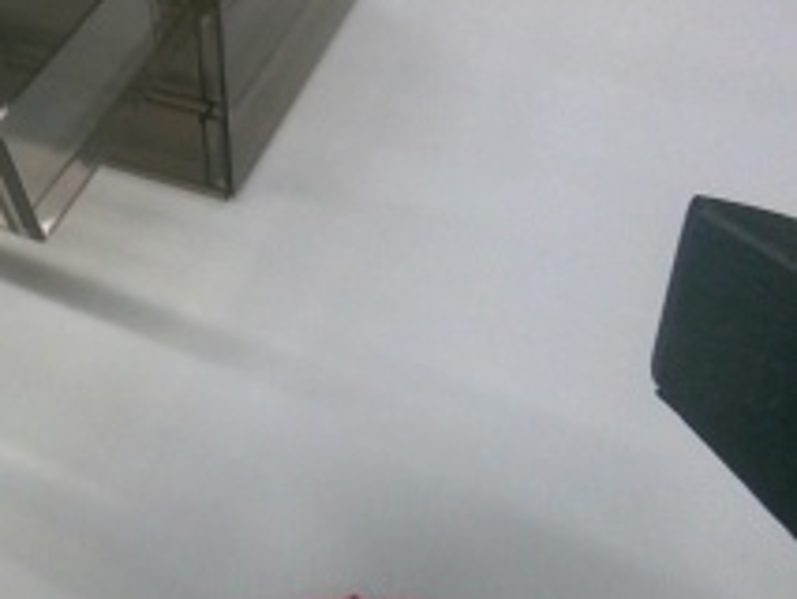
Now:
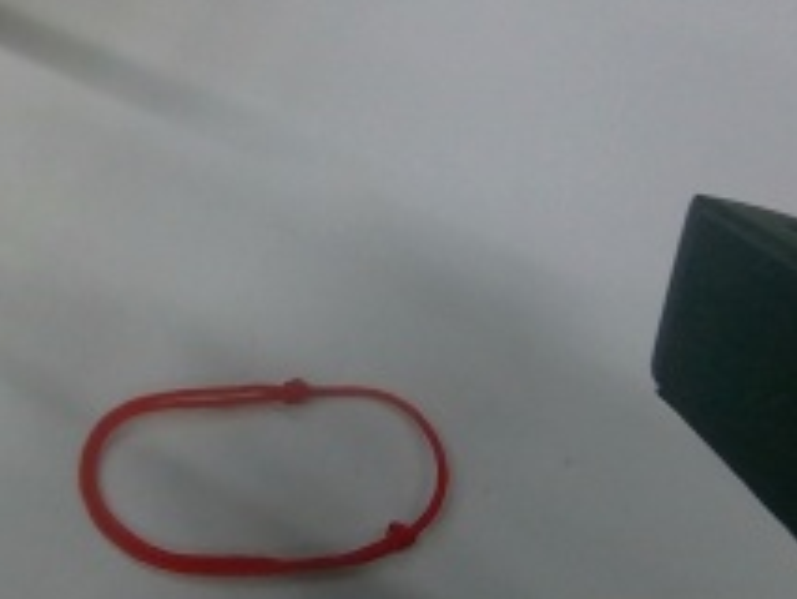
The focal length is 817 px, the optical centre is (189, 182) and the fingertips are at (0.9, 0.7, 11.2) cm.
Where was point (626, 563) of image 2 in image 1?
out of view
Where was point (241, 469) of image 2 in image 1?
out of view
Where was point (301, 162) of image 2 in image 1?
[342, 398]
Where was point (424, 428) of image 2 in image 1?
out of view
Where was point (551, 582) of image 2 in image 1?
out of view
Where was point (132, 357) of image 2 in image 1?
[208, 581]
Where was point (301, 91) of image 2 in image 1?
[337, 335]
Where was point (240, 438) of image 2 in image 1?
out of view
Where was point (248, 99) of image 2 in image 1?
[294, 344]
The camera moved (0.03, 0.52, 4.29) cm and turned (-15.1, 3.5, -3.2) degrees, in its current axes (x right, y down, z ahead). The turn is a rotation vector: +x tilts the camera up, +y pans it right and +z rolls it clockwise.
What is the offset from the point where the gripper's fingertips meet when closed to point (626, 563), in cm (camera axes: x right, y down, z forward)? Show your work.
In image 1: out of view, so can't triangulate
Depth by eye ≈ 13.5 cm
Right of the camera = (x − centre x) × depth / focal length = (626 − 189) × 13.5 / 817 = 7.2 cm
Down from the camera = (y − centre y) × depth / focal length = (563 − 182) × 13.5 / 817 = 6.3 cm
Offset = (right, down, depth) − fingertips = (7.2, 6.3, 13.5) − (0.9, 0.7, 11.2) = (6.3, 5.6, 2.3) cm
Is that point where the fingertips would close? no
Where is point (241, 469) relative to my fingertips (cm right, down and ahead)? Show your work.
In image 1: out of view, so can't triangulate
Depth by eye ≈ 14.4 cm
Right of the camera = (x − centre x) × depth / focal length = (241 − 189) × 14.4 / 817 = 0.9 cm
Down from the camera = (y − centre y) × depth / focal length = (469 − 182) × 14.4 / 817 = 5.1 cm
Offset = (right, down, depth) − fingertips = (0.9, 5.1, 14.4) − (0.9, 0.7, 11.2) = (0.0, 4.4, 3.2) cm
Is that point where the fingertips would close? no
